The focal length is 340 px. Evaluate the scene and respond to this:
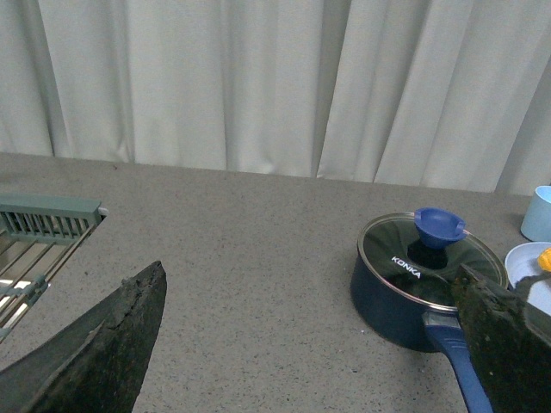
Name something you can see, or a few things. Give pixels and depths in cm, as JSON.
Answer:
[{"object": "pot", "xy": [392, 297], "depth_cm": 37.0}, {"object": "metal rack", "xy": [39, 237], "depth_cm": 63.1}]

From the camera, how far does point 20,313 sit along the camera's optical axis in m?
0.448

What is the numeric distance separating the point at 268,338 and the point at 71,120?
61.6cm

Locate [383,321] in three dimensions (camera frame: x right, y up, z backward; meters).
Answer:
(0.127, -0.128, -0.400)

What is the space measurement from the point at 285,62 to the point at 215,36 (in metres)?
0.132

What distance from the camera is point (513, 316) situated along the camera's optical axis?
3.00 inches

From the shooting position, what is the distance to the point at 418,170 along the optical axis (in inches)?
28.32

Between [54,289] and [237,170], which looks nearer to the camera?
[54,289]

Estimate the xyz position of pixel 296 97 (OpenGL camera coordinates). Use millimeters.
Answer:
(41, 216, -649)

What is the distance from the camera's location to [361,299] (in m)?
0.424

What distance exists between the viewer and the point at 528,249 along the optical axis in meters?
0.543

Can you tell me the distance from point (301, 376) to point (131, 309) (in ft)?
1.092

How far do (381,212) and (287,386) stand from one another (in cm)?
39.4

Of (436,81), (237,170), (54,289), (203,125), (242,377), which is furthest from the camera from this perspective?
(237,170)

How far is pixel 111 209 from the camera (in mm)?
608

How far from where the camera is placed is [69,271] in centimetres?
48.0

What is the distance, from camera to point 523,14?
559mm

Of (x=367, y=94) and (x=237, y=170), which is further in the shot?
(x=237, y=170)
